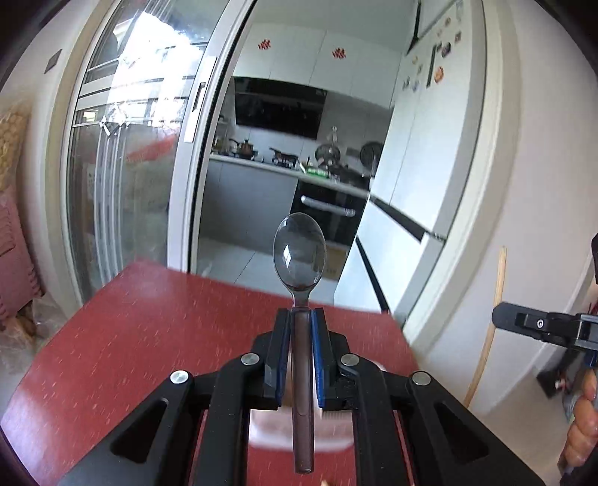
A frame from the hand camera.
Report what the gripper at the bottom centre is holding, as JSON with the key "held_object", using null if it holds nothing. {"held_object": "translucent grey spoon"}
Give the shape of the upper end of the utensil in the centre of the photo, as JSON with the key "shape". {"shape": "oval"}
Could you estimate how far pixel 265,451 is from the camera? Looks like 23 cm.
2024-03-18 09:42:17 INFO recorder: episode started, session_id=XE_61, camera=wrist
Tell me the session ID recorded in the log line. XE_61
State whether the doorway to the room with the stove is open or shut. Open
